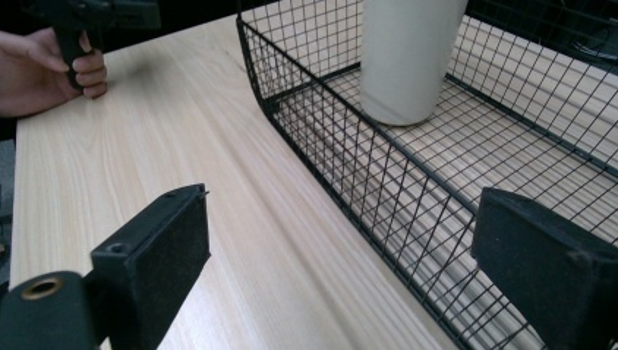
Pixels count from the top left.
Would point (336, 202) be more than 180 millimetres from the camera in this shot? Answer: yes
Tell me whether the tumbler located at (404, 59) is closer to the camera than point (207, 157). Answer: yes
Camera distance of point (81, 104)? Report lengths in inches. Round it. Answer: 15
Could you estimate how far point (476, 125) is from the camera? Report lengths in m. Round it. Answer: 0.31
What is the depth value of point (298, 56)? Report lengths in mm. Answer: 415
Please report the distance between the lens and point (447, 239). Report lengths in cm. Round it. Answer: 23
